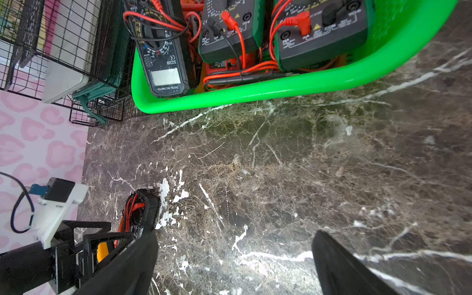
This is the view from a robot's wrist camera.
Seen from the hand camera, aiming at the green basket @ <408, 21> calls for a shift up.
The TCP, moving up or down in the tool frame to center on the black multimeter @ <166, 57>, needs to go 0.090 m up.
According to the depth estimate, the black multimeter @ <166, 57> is 0.209 m from the camera.
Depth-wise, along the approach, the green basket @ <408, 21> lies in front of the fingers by 0.076 m.
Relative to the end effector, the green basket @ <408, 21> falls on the right.
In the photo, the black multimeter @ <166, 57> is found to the left of the gripper.
